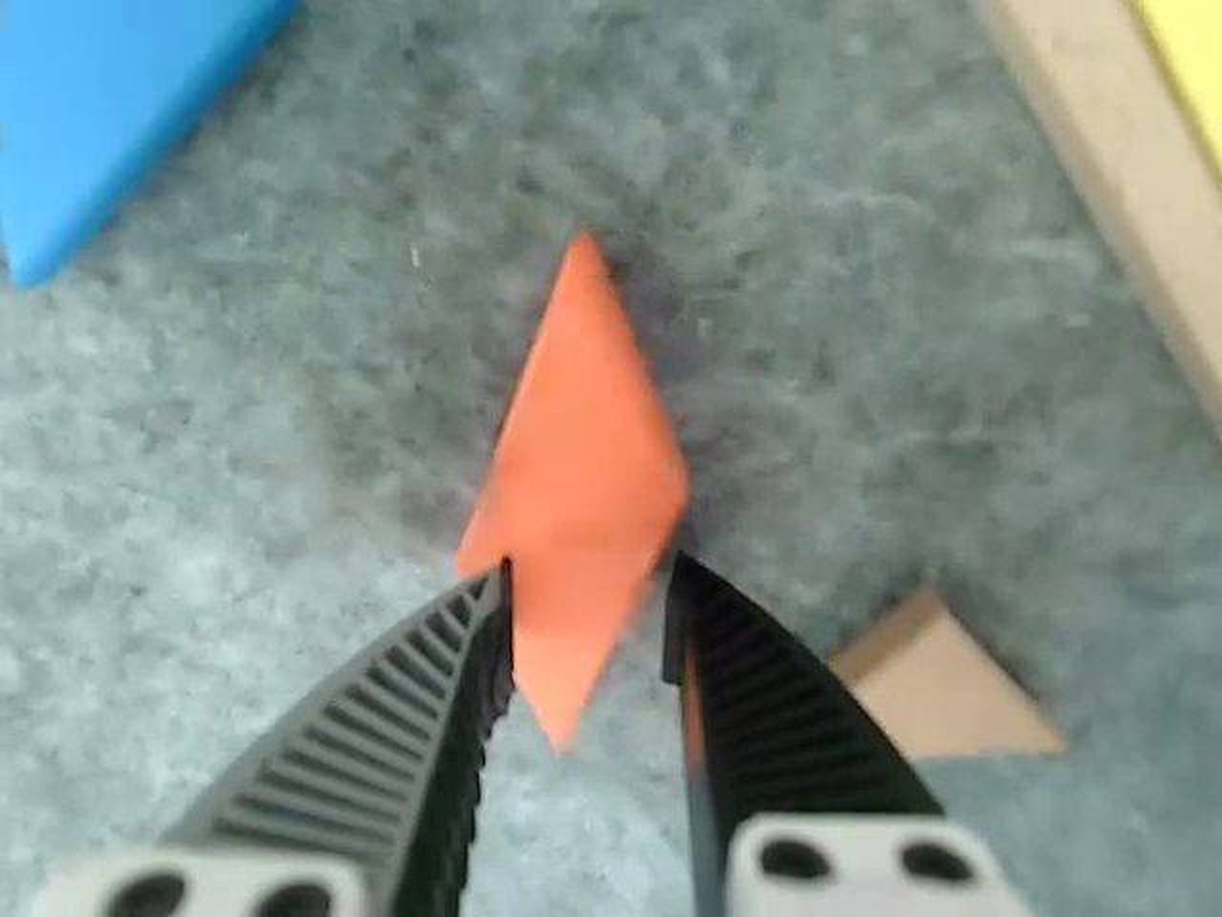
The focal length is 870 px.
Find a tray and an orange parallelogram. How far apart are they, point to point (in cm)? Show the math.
Tray: at (1108, 172), depth: about 9.2 cm
Orange parallelogram: at (575, 480), depth: about 10.6 cm
Offset in the image plane: about 6.6 cm
Depth offset = 10.6 - 9.2 = 1.4 cm
Distance = sqrt(offset in the image plane^2 + depth offset^2) = sqrt(6.6^2 + 1.4^2) = 6.7 cm
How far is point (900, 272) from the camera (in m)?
0.105
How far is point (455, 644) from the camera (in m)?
0.103
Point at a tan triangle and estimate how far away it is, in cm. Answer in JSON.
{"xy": [946, 690], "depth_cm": 12.2}
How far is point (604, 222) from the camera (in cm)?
10.3
